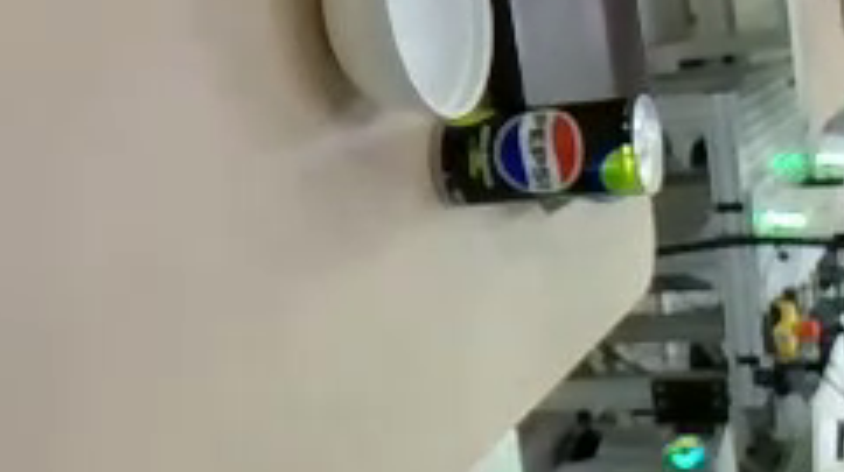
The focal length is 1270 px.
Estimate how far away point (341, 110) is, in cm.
59.3
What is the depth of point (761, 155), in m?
2.391
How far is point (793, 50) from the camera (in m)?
1.999
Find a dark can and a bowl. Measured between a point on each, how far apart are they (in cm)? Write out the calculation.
Dark can: pixel (593, 148), depth ≈ 65.0 cm
Bowl: pixel (390, 43), depth ≈ 53.3 cm
Offset in the image plane ≈ 11.6 cm
Depth offset = 65.0 - 53.3 = 11.7 cm
Straight-line distance = √(offset in the image plane² + depth offset²) = √(11.6² + 11.7²) = 16.5 cm
